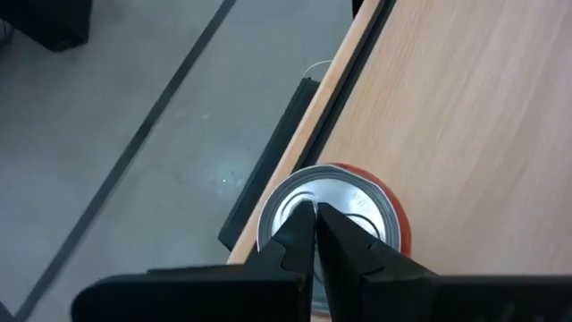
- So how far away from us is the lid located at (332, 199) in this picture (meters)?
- It's 0.112 meters away.
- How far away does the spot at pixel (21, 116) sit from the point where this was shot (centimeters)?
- Estimated at 170.5 centimeters.
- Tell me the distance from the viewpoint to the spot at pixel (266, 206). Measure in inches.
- The spot at pixel (266, 206) sits about 4.6 inches away.
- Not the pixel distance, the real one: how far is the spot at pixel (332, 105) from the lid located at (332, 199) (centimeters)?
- It comes to 18.4 centimeters.
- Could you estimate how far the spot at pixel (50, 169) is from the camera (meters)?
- Around 1.527 meters.
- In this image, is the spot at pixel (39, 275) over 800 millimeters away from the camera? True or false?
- True.
